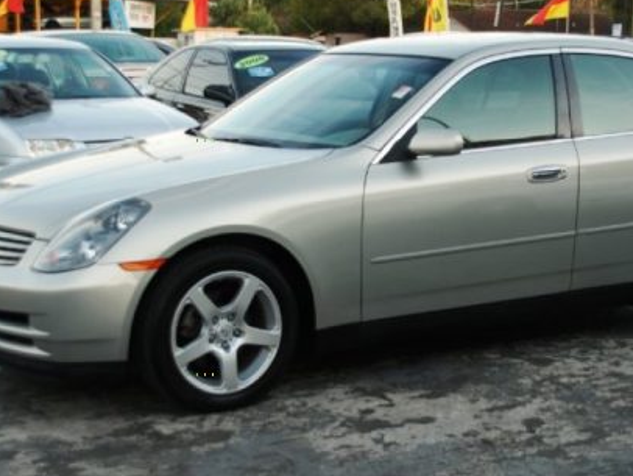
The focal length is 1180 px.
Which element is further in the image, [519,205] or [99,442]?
[519,205]

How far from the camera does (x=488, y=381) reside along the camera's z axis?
5.31 meters

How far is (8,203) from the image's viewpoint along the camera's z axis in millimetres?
5061

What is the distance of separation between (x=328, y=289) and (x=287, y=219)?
1.21 feet

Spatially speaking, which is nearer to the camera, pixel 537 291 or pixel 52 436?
pixel 52 436

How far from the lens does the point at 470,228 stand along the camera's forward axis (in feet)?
17.4

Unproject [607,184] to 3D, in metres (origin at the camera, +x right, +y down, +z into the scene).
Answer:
(1.41, -0.26, 5.65)

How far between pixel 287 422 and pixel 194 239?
83 centimetres

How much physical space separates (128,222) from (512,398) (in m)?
1.79

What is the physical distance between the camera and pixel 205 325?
4.83 meters

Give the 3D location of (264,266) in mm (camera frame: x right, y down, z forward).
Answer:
(-214, 115, 4885)

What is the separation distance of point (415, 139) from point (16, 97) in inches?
198

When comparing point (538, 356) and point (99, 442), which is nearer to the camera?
point (99, 442)

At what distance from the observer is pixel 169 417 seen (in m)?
4.86

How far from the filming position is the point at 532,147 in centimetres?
552

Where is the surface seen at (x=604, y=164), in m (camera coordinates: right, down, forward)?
(1.40, -0.36, 5.65)

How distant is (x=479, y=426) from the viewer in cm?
470

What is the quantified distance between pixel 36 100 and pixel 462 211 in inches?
199

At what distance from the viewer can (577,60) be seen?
228 inches

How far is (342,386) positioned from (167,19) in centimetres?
6448

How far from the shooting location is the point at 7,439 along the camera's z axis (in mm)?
4645
